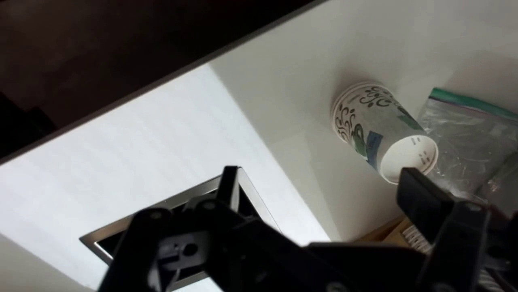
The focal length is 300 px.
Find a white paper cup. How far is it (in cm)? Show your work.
Position in the image: (374, 126)
Opposite edges: (360, 154), (407, 112)
Apparent size = √((407 − 360)² + (154 − 112)²) = 63 px
Physical size ≈ 6.6 cm
Distance from the camera = focal length × physical size / apparent size = 300 × 6.6 / 63 = 31.4 cm
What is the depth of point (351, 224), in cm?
49.2
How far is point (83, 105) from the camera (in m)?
1.179
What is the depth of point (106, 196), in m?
0.431
